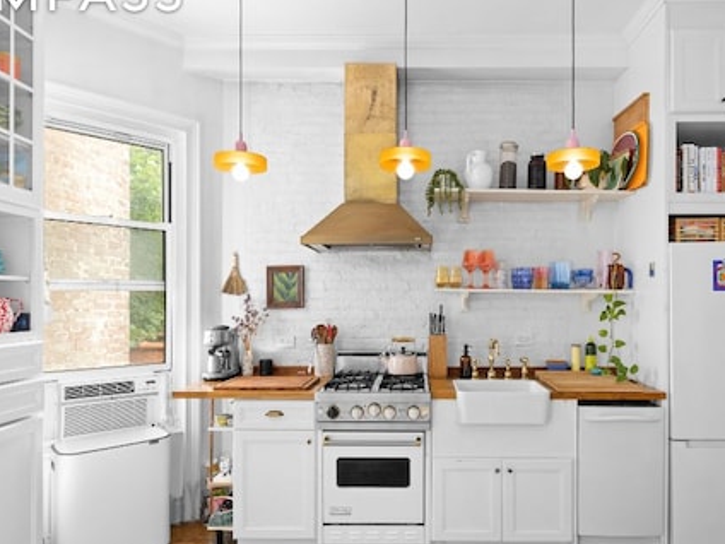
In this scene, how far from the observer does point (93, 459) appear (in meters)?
3.10

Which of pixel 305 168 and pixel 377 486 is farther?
pixel 305 168

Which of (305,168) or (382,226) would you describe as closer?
(382,226)

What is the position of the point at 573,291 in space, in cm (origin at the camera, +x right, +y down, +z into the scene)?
(137, 13, 357)

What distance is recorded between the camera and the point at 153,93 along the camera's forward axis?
3.88 meters

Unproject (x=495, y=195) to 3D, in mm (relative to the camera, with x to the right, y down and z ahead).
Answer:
(877, -496, 3703)

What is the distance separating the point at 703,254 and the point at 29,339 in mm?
3471

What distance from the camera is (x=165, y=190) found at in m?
4.00

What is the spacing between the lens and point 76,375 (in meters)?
3.52

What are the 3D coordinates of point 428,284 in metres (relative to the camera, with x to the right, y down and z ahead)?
(0.47, 0.09, 3.97)

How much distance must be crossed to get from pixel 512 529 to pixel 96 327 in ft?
9.03

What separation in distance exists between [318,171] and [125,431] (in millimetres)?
2070

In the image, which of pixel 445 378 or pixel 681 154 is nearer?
pixel 681 154

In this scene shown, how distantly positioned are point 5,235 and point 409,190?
2.33m

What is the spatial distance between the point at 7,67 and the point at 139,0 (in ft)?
3.23

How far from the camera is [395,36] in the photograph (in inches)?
148

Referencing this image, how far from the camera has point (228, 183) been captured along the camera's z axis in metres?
4.15

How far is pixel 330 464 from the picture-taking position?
3.18m

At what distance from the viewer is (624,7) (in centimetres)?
334

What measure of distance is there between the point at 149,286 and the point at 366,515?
2014mm

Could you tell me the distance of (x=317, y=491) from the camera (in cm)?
318
